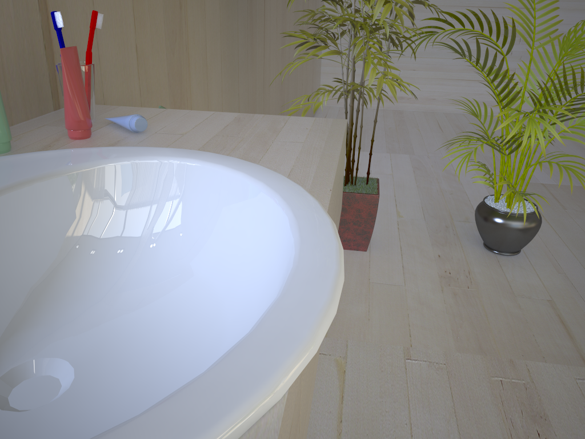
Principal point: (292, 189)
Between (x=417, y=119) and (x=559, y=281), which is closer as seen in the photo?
(x=559, y=281)

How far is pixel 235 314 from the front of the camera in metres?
0.50

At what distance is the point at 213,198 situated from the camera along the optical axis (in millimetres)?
619

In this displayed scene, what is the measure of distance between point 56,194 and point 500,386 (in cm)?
128

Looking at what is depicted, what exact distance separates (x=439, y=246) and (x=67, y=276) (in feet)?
5.95

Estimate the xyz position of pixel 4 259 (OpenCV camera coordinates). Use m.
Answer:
(-0.30, 0.07, 0.53)

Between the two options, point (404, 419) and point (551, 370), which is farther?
point (551, 370)

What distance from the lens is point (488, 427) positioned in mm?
1250

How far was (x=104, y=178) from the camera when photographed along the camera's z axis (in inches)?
24.7

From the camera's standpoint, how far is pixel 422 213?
249 cm

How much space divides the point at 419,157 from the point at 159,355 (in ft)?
10.0

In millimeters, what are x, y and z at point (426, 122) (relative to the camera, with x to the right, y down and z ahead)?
(1468, -735, 5543)

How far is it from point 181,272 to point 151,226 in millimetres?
82

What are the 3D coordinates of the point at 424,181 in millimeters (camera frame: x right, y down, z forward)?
(764, -44, 2933)

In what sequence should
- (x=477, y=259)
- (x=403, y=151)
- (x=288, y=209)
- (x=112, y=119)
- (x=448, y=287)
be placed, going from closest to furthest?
(x=288, y=209)
(x=112, y=119)
(x=448, y=287)
(x=477, y=259)
(x=403, y=151)

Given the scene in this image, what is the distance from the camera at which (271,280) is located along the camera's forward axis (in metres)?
0.47

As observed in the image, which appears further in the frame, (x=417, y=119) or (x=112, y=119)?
(x=417, y=119)

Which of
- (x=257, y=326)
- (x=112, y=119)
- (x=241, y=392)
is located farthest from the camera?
(x=112, y=119)

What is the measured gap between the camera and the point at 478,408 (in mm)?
1305

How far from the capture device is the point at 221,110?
6.57 ft

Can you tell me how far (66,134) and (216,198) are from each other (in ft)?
1.03

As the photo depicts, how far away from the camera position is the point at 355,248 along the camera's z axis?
2100mm

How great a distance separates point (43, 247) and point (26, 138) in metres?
0.25
